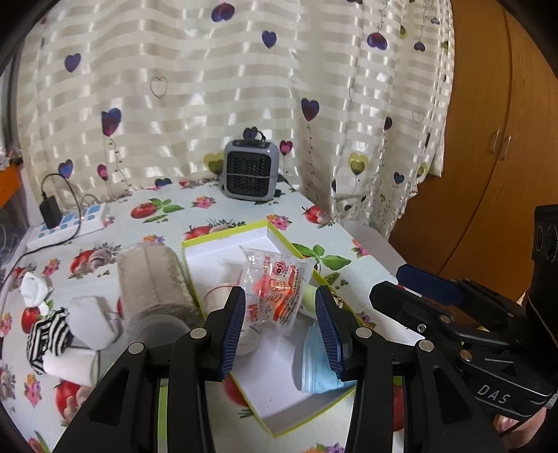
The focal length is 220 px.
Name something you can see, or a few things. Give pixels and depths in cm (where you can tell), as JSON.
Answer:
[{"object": "black-and-white striped sock", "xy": [48, 334]}, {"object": "small grey fan heater", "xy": [251, 169], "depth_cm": 42.4}, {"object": "black charger", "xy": [50, 212]}, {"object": "grey-beige rolled towel", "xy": [153, 282], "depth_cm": 19.4}, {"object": "wooden wardrobe", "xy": [488, 139]}]

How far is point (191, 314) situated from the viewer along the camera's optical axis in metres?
0.20

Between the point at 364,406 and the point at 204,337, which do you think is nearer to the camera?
the point at 364,406

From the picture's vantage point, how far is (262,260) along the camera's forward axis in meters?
0.21

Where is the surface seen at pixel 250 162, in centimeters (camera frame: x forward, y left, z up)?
(41.6, 5.8, 15.0)

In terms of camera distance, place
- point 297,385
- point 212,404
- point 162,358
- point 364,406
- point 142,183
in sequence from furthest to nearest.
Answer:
point 142,183
point 297,385
point 212,404
point 162,358
point 364,406

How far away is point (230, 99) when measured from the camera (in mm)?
432

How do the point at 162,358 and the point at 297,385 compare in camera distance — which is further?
the point at 297,385

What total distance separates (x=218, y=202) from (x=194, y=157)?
15.0cm

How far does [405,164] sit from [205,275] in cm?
78.5

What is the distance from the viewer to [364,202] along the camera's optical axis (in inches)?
35.68

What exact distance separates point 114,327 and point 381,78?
81.1cm

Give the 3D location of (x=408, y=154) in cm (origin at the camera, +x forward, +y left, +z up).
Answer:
(65.7, -48.7, 31.1)

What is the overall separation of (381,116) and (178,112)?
1.910 feet

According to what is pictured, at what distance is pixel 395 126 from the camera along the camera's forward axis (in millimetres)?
640

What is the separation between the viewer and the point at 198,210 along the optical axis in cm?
42.9

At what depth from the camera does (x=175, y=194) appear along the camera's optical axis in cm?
47.3

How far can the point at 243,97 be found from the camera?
43.9 cm
